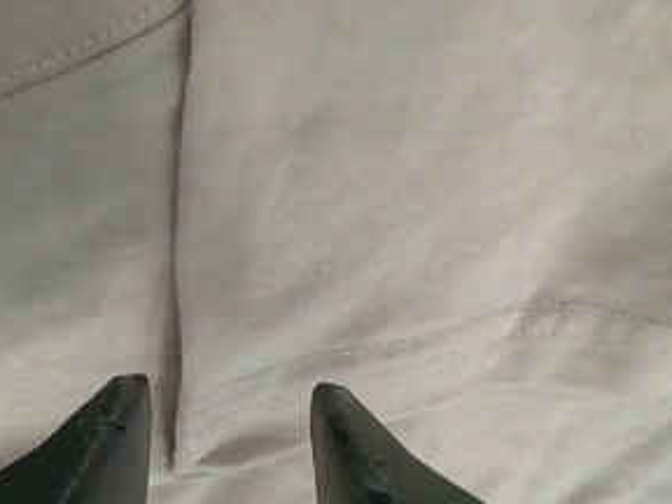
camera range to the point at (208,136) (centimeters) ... 15
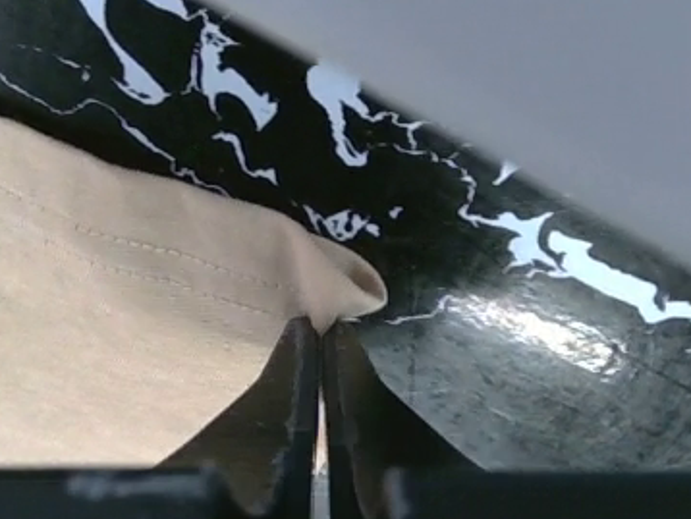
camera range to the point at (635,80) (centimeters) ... 13
